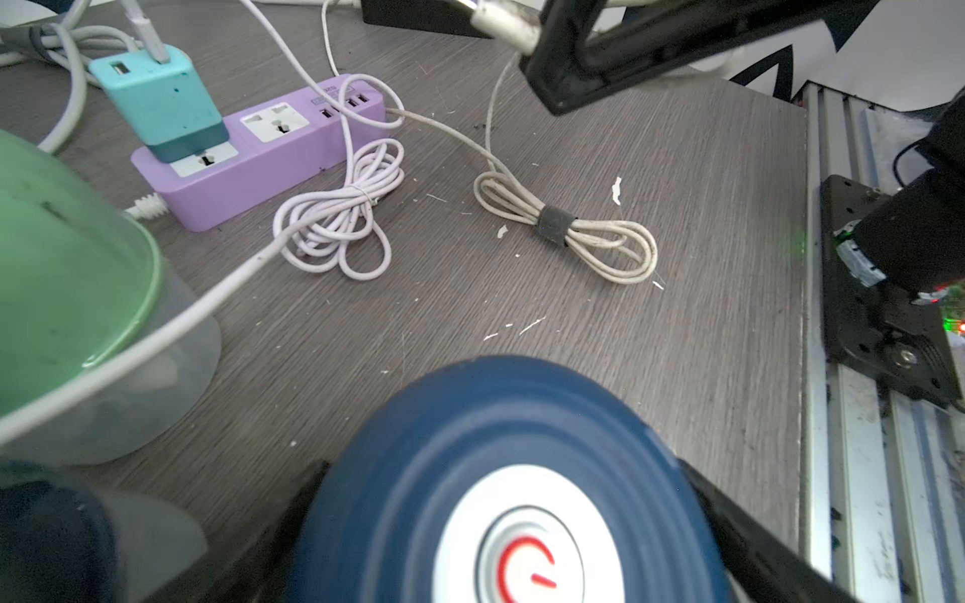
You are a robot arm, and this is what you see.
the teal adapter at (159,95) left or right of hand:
left
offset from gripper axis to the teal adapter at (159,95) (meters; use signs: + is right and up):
(-0.178, 0.094)
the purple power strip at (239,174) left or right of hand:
left
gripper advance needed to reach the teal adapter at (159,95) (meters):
0.142
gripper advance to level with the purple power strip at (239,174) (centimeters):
15.9
